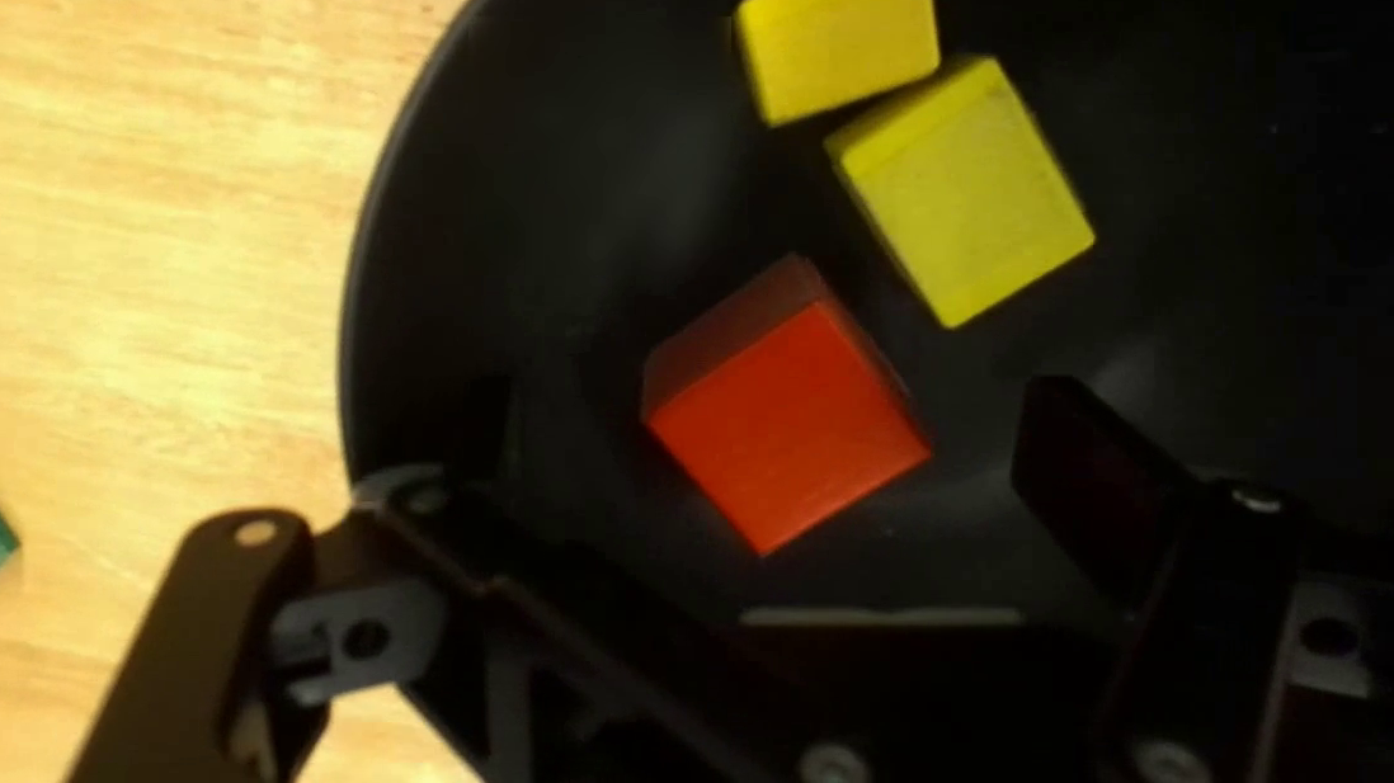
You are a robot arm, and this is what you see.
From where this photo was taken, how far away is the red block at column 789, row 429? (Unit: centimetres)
14.9 cm
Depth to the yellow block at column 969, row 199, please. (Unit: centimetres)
14.6 cm
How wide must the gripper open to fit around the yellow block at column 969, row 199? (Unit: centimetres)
2.8 cm
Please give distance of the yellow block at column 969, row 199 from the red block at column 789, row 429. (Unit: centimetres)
4.6 cm
